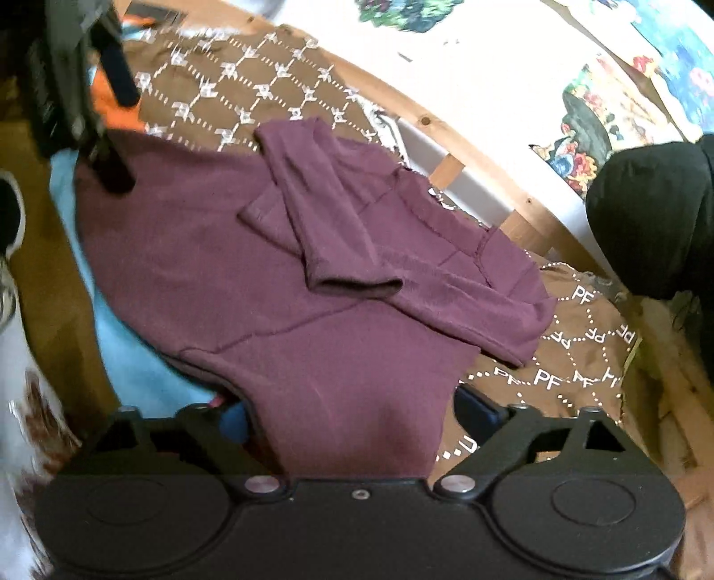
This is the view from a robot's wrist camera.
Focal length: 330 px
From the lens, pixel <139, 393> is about 12.3cm away.
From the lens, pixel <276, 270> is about 25.9cm away.
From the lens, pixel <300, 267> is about 28.0cm away.
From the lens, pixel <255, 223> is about 28.2cm away.
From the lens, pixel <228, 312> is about 18.6cm away.
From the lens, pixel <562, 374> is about 35.3cm away.
